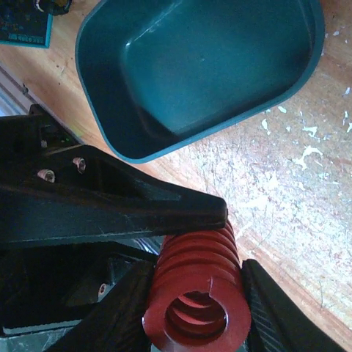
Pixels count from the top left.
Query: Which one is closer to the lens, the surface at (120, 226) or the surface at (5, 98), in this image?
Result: The surface at (120, 226), by the look of it.
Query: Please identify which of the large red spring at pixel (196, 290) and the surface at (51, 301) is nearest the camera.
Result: The closer one is the large red spring at pixel (196, 290).
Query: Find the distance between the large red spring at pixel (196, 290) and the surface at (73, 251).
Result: Best guess: 9 cm.
